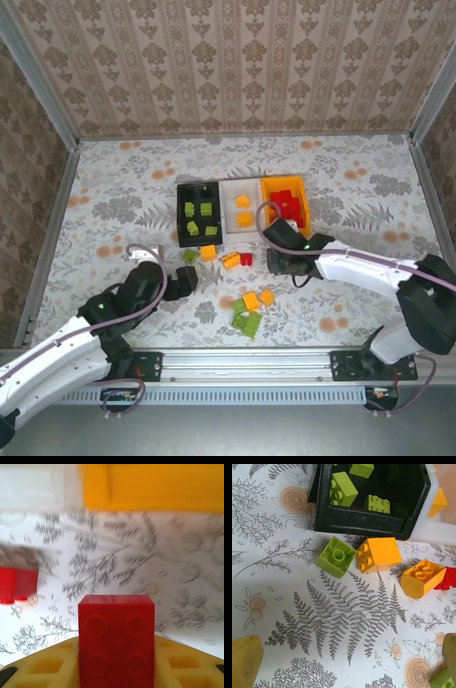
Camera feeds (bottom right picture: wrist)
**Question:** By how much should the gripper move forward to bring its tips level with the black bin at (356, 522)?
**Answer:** 132 millimeters

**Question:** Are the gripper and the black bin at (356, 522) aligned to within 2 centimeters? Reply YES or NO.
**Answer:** NO

